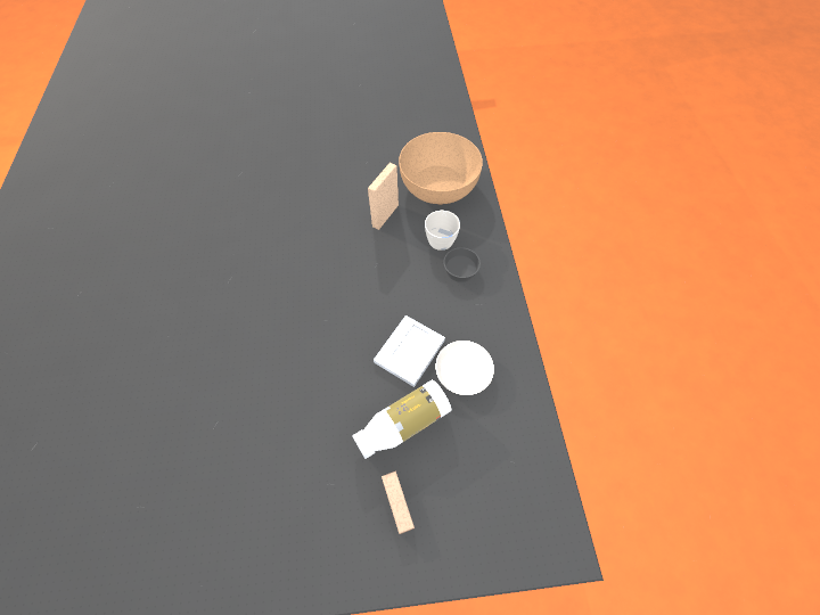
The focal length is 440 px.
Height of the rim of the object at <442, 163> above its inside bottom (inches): 2.0 in
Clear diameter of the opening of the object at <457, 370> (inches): 2.8 in
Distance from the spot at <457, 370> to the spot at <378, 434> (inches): 5.3 in
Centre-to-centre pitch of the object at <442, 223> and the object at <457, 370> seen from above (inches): 8.4 in
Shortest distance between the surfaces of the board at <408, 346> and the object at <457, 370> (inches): 0.3 in
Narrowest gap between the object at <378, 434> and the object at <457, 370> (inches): 0.4 in
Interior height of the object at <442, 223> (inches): 1.2 in
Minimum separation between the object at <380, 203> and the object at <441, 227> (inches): 2.6 in
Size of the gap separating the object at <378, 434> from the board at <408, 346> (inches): 0.5 in
